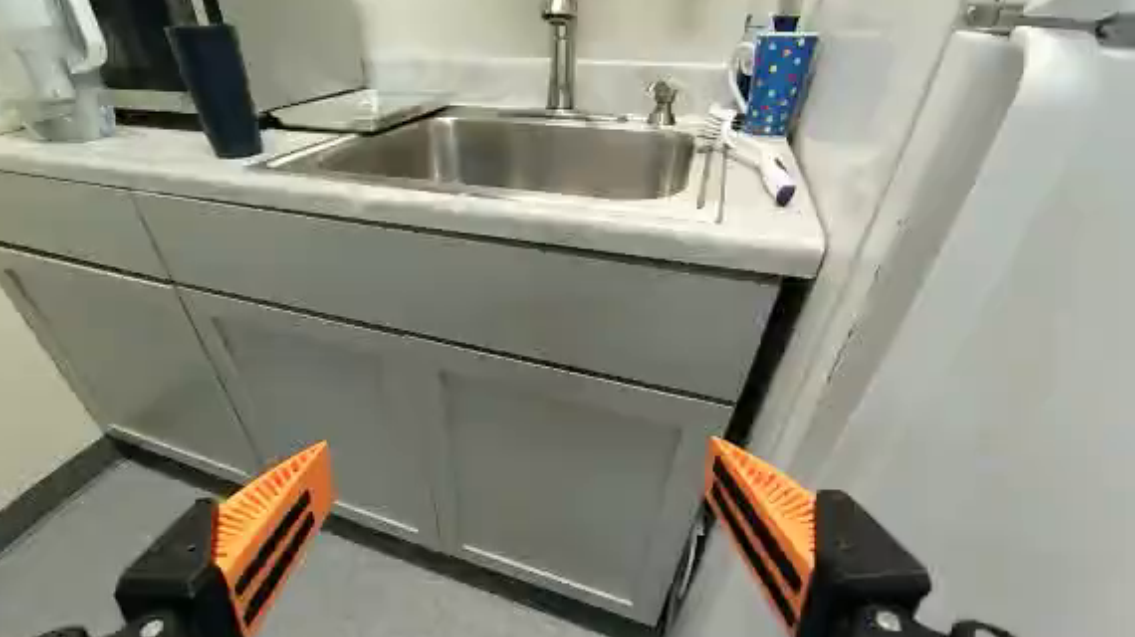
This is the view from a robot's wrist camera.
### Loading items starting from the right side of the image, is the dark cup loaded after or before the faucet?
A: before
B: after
B

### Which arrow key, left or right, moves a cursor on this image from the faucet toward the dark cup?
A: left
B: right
A

